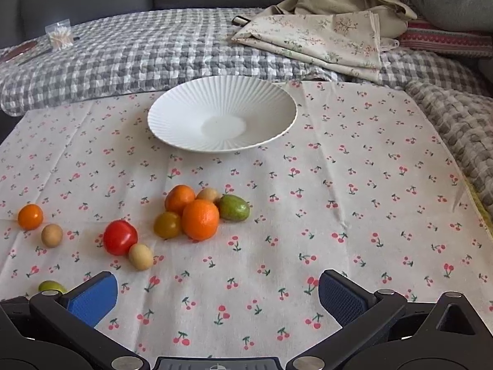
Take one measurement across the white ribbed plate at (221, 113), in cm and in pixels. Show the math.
Real size ≈ 21.2 cm
Opposite edges: (148, 118), (296, 109)
Size in pixels = sqrt((296 - 148)^2 + (118 - 109)^2) = 148 px
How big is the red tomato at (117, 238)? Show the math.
Real size ≈ 3.8 cm
Opposite edges: (106, 251), (130, 224)
Size in pixels = sqrt((130 - 106)^2 + (251 - 224)^2) = 36 px
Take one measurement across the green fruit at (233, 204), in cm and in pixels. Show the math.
Real size ≈ 2.7 cm
Opposite edges: (233, 195), (233, 221)
Size in pixels = 221 - 195 = 26 px
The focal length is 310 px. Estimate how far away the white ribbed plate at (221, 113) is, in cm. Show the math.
Distance = focal length * real size / size in pixels = 310 * 21.2 / 148 = 44.4 cm
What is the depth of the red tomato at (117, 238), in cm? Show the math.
Distance = focal length * real size / size in pixels = 310 * 3.8 / 36 = 32.7 cm
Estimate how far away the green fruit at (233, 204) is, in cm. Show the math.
Distance = focal length * real size / size in pixels = 310 * 2.7 / 26 = 32.2 cm
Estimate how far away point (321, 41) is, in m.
0.584
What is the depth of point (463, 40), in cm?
47.0
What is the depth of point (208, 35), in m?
0.619
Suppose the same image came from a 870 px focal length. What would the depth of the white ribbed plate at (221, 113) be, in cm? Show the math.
Distance = focal length * real size / size in pixels = 870 * 21.2 / 148 = 124.6 cm
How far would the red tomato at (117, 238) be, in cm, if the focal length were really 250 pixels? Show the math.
Distance = focal length * real size / size in pixels = 250 * 3.8 / 36 = 26.4 cm
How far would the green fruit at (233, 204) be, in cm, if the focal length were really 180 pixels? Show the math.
Distance = focal length * real size / size in pixels = 180 * 2.7 / 26 = 18.7 cm
